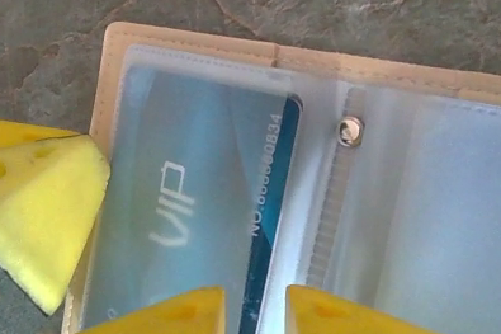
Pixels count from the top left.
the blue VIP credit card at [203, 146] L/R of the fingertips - Left
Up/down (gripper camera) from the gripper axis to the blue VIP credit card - Up
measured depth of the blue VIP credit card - 0.122 m
